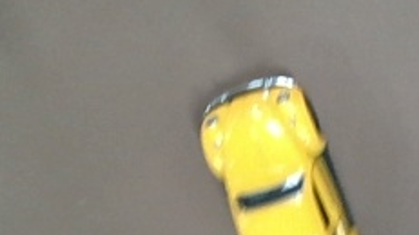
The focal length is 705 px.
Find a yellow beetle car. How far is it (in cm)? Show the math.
Location: (283, 206)
Opposite edges: (236, 226), (340, 183)
Span in pixels = sqrt((340 - 236)^2 + (226 - 183)^2) = 113 px
True span: about 4.8 cm
Distance = focal length * true span / span in pixels = 705 * 4.8 / 113 = 29.9 cm
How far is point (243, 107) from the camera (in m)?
0.279
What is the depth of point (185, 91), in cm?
29.4
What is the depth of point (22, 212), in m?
0.317
